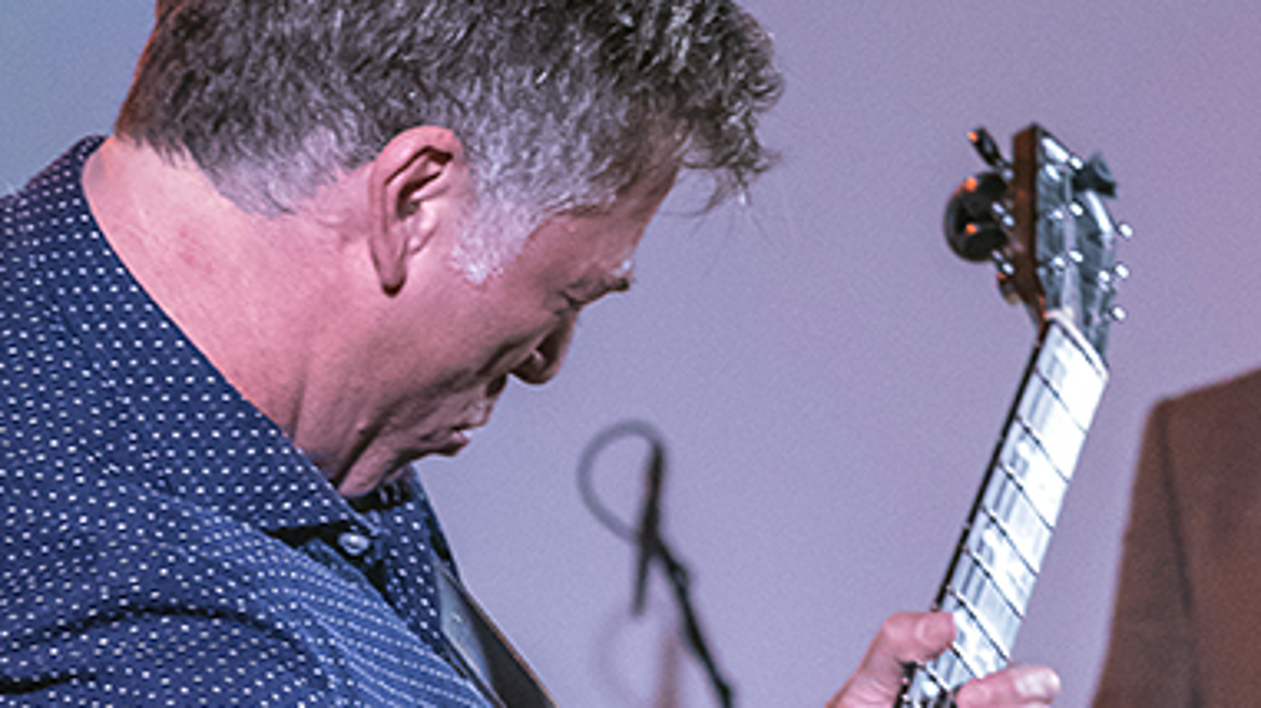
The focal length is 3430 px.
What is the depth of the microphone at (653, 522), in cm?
495.3
